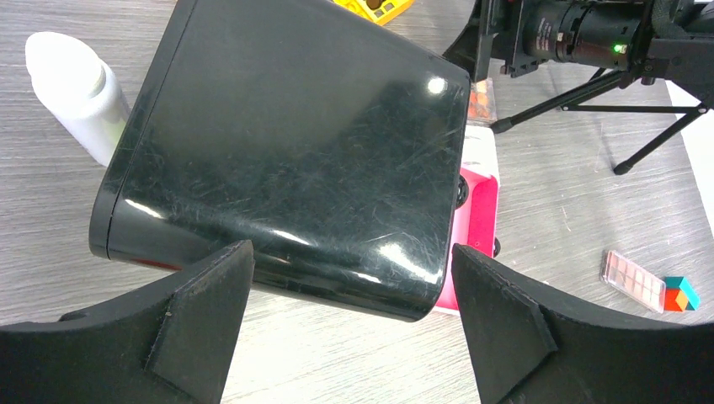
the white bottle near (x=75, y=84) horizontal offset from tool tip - 16.1 centimeters to the left
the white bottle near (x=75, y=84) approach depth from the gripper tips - 10.5 centimeters
